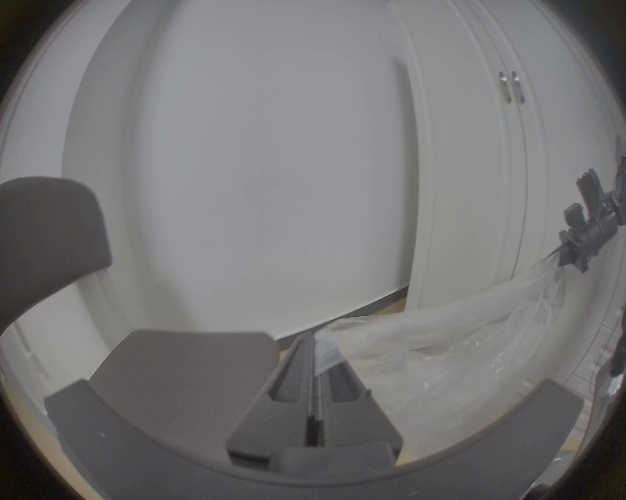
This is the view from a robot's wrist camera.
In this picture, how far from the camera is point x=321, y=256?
27.7in

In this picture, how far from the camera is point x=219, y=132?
16.8in

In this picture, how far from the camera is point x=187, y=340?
10.2in

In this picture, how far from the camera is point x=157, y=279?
17.5in

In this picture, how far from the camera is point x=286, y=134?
20.4in

